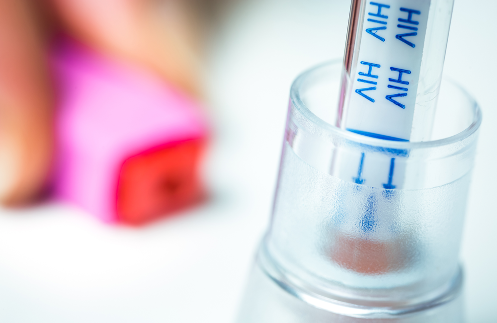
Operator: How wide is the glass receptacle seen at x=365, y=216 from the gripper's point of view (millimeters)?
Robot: 16
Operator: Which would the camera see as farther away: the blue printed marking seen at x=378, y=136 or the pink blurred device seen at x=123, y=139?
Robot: pink blurred device
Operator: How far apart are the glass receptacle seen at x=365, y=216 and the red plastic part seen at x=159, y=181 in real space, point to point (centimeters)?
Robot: 3
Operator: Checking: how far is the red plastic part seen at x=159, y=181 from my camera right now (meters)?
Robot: 0.09
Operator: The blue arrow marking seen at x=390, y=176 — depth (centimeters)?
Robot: 6
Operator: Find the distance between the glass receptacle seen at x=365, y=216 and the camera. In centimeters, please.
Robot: 6
